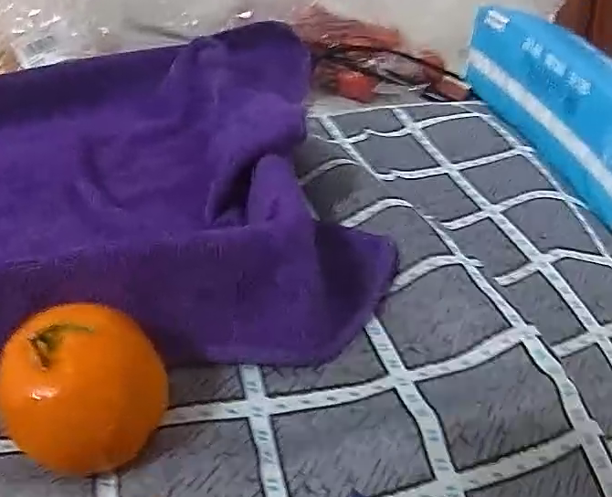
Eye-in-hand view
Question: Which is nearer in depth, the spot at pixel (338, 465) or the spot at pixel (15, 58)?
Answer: The spot at pixel (338, 465)

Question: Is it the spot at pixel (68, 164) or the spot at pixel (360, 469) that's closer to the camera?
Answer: The spot at pixel (360, 469)

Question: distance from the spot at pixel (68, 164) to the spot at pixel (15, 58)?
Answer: Around 146 mm

